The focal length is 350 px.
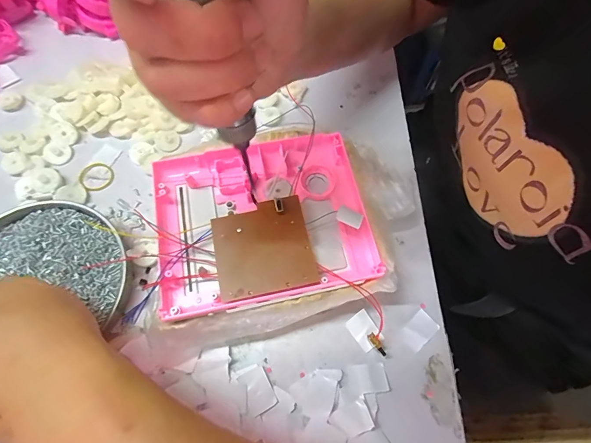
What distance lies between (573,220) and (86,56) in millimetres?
469

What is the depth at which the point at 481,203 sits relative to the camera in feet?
0.804

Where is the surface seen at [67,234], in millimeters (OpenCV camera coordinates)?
(-187, 11, 293)

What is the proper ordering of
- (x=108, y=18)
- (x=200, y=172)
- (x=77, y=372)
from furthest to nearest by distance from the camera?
(x=108, y=18), (x=200, y=172), (x=77, y=372)

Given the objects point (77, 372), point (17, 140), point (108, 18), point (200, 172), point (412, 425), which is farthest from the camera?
point (108, 18)

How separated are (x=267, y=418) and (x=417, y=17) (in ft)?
1.215

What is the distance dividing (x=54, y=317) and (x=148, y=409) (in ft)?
0.237

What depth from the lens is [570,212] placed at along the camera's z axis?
0.574 ft

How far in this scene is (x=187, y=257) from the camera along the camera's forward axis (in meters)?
0.270

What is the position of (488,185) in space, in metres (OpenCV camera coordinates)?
(0.129, -0.024, 0.231)

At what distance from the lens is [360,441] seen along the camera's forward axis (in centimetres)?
25.0

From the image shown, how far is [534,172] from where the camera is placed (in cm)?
19.3

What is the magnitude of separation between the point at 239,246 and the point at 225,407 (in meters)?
0.117

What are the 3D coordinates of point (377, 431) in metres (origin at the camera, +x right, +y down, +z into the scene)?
(0.060, 0.154, 0.254)

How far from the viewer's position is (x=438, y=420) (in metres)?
0.262

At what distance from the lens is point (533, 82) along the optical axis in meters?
0.192

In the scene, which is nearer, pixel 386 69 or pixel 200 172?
pixel 200 172

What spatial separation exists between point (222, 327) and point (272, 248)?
6.8 cm

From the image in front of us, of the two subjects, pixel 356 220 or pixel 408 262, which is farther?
pixel 408 262

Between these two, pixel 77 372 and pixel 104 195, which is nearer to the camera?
pixel 77 372

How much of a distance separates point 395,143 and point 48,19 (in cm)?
42.4

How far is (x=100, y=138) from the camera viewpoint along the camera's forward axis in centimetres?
35.0

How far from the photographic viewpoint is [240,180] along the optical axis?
0.301 meters
